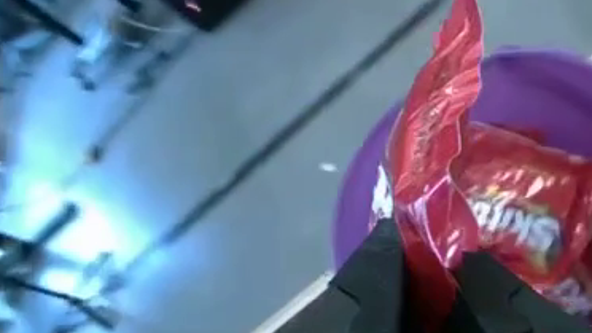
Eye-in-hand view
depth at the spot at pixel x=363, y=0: 81.4 in
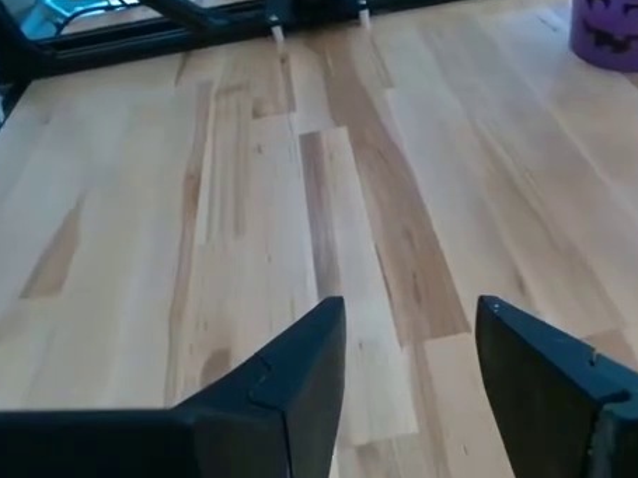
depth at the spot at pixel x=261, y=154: 16.2 in
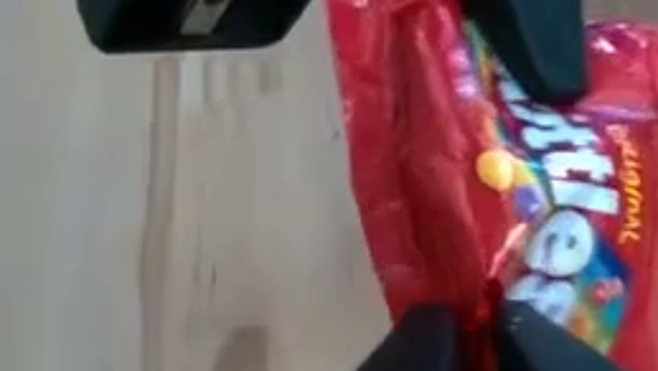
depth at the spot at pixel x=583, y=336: 4.3 in
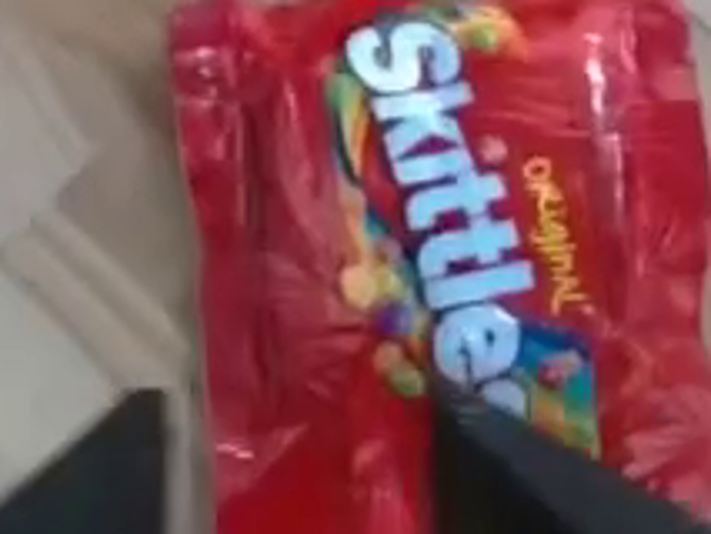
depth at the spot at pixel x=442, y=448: 4.0 in
